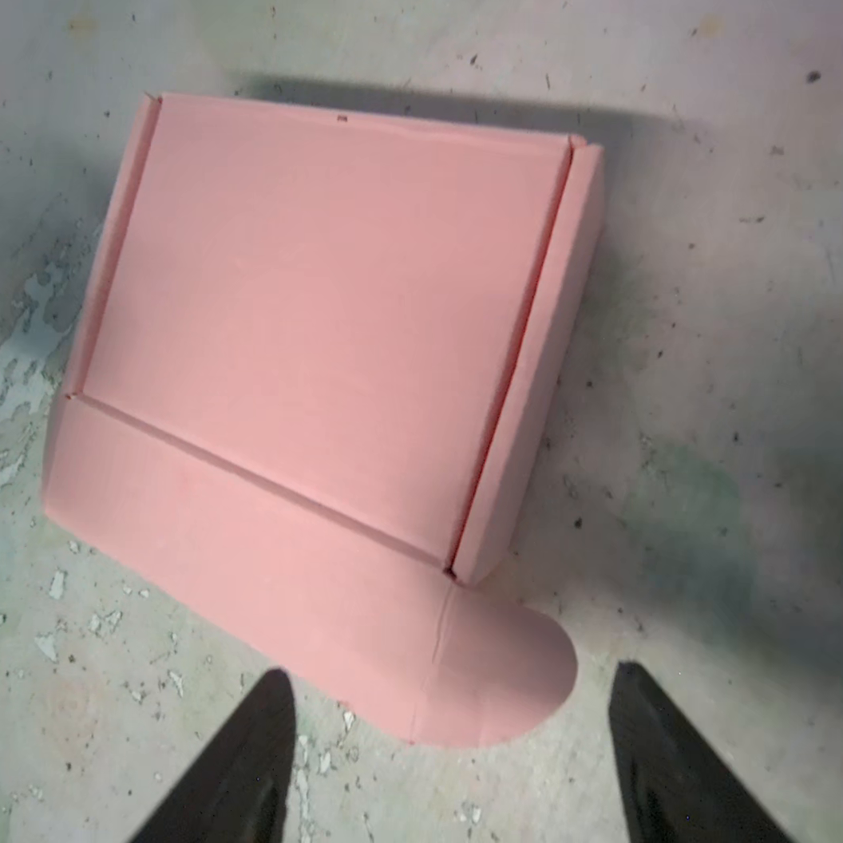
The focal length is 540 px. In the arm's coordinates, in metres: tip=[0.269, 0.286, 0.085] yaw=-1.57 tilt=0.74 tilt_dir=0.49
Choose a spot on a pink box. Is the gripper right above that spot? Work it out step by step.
Pink box: pixel (333, 295)
Spot straight below the gripper: (496, 644)
Gap right in the picture ≈ -0.042 m
Gap up in the picture ≈ 0.081 m
Picture right, in the arm's axes = (cos(yaw), sin(yaw)) = (cos(-1.57), sin(-1.57)) = (0.001, -1.000)
Picture up, in the arm's axes = (-sin(yaw), cos(yaw)) = (1.000, 0.001)
Move = gap right × picture right + gap up × picture up = -0.042 × (0.001, -1.000) + 0.081 × (1.000, 0.001) = (0.081, 0.042) m
Goal = tip + move = (0.269, 0.286) + (0.081, 0.042) = (0.350, 0.328) m
Distance to move = √(0.081² + 0.042²) = 0.091 m
Lined up (within 0.02 m)? 0.091 ≥ 0.02, so no
